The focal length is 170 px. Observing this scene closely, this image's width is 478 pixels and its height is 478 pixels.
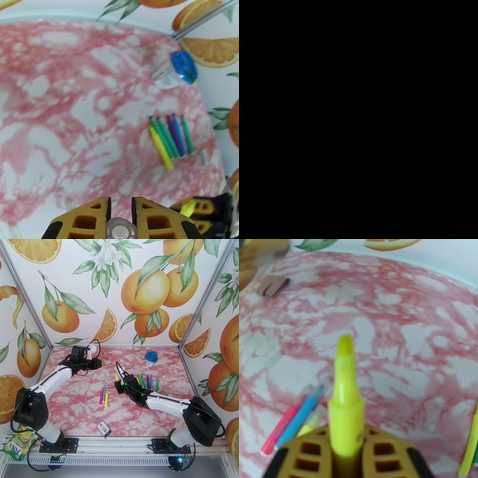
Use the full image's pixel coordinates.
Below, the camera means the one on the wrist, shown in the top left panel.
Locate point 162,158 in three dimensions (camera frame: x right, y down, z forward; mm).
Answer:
(103, 94, 387)

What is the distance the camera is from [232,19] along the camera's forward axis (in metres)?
0.462

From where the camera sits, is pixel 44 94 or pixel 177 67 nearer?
pixel 44 94

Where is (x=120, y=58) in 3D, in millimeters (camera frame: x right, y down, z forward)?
(2, -153, 399)

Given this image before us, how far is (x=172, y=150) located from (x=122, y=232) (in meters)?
0.365

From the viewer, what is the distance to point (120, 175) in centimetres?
30.9

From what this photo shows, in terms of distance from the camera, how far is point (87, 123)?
30.1cm

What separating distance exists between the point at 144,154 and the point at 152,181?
0.065 meters

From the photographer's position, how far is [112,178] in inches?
11.71

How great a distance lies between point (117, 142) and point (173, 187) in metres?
0.199

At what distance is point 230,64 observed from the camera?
543mm

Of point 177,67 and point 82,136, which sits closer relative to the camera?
point 82,136

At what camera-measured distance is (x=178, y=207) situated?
7.31 inches

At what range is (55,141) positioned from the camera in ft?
0.845

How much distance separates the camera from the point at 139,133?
36.7cm

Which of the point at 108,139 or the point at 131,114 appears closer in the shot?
the point at 108,139

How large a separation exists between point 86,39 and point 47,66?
12.5 centimetres
